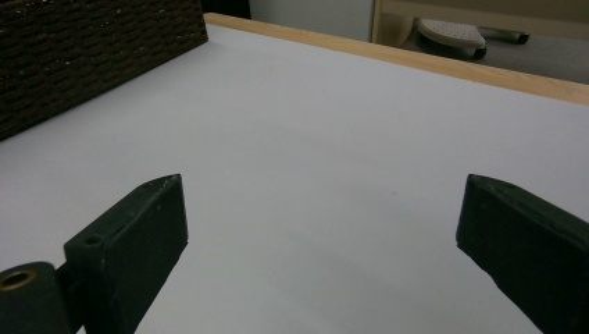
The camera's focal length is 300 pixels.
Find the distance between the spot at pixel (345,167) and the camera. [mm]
The depth is 282 millimetres.
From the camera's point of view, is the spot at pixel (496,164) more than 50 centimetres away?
no
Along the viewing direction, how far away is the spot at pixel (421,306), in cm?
Close to 18.9 centimetres.
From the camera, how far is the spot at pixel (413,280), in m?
That's 0.201 metres.
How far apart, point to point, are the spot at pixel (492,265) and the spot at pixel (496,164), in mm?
Around 238 millimetres.
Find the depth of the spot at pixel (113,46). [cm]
About 40.3 centimetres.
